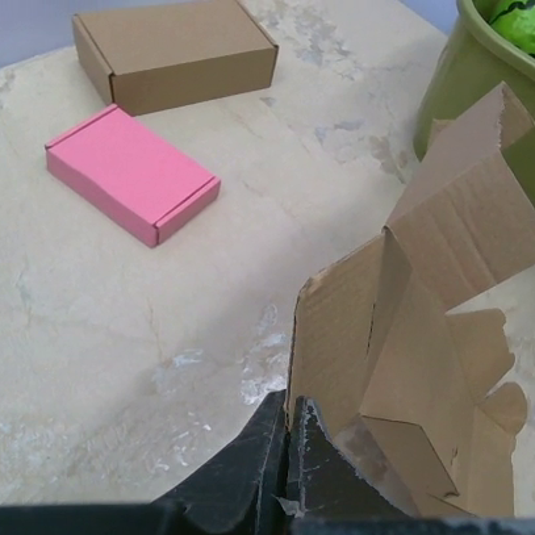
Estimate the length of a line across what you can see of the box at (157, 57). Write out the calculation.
Actual size ~ 19.5 cm
Endpoints: (83, 66), (277, 45)
Size in pixels = sqrt((277 - 83)**2 + (66 - 45)**2) = 195 px
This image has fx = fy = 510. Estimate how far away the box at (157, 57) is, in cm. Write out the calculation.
Distance = focal length * actual size / size in pixels = 510 * 19.5 / 195 = 51.0 cm
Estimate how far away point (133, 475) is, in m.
0.348
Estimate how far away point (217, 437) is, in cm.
37.5
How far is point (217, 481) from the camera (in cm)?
8.4
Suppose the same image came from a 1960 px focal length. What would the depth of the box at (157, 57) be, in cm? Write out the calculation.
Distance = focal length * actual size / size in pixels = 1960 * 19.5 / 195 = 196.0 cm
